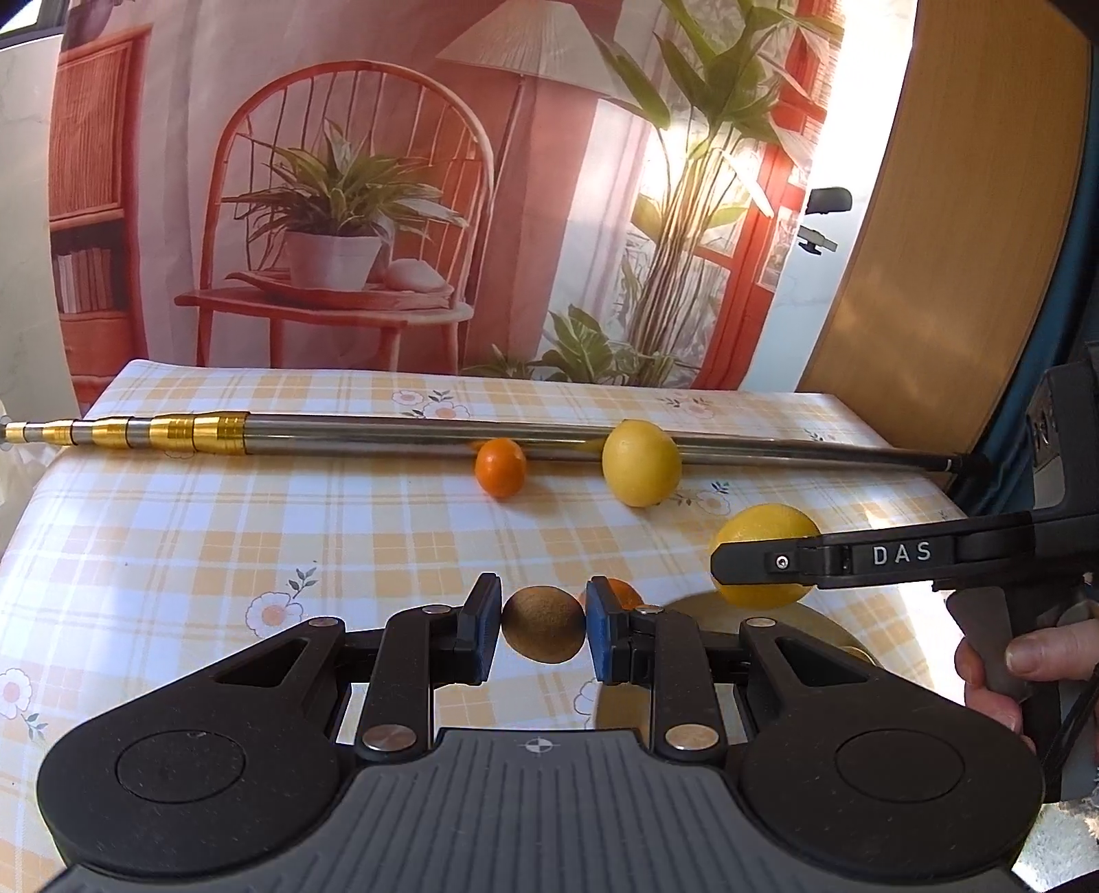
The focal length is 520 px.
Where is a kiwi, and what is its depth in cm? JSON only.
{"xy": [542, 632], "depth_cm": 13.1}
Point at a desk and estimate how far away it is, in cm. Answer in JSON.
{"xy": [207, 523], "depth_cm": 26.5}
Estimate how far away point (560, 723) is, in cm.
22.1
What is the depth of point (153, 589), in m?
0.217
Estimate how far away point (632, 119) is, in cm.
59.2
